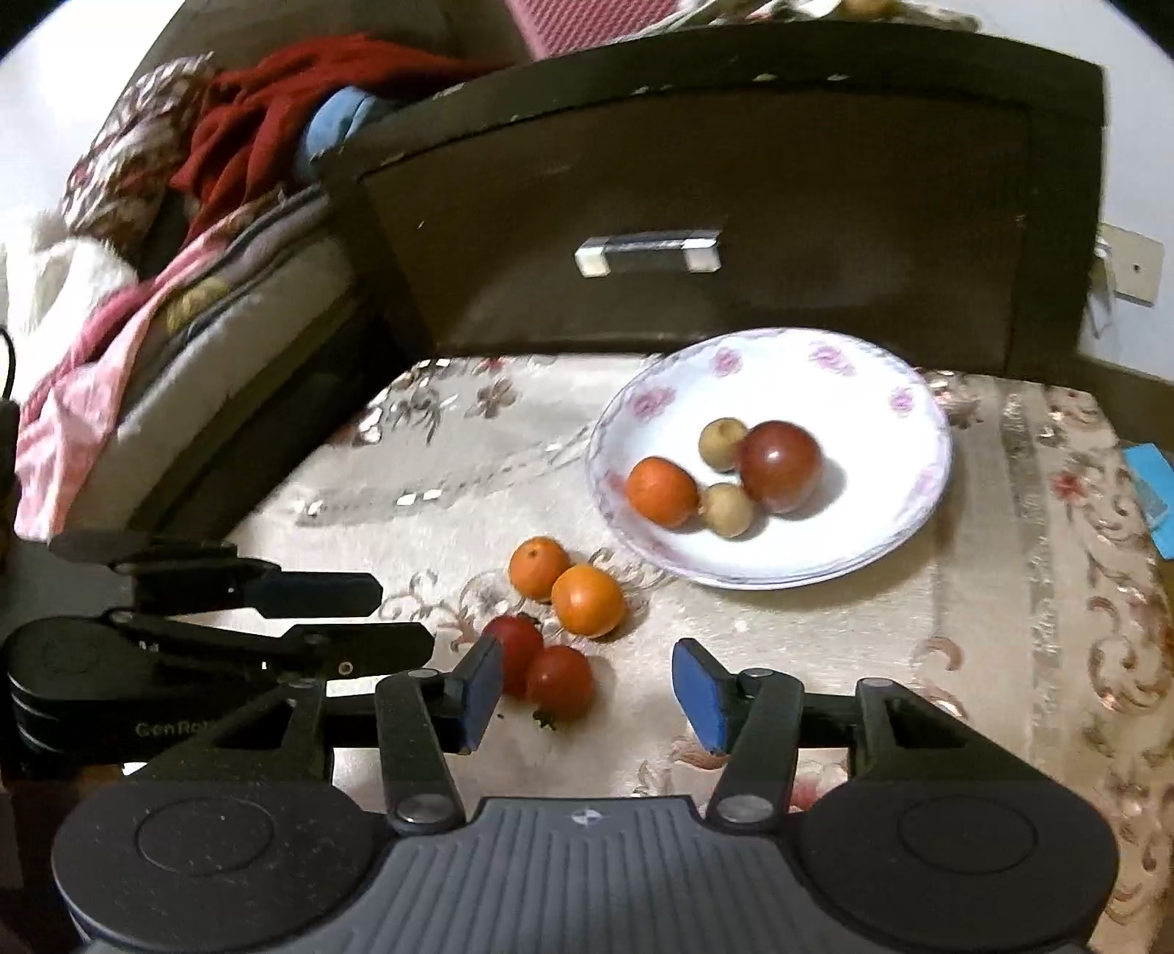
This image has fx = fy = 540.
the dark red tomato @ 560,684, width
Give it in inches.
I'd estimate 1.1 in.
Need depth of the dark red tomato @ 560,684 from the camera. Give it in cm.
Depth: 20.9 cm.
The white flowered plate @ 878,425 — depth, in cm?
It's roughly 25.8 cm from the lens.
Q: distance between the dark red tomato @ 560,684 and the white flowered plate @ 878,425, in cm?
About 20.8 cm.
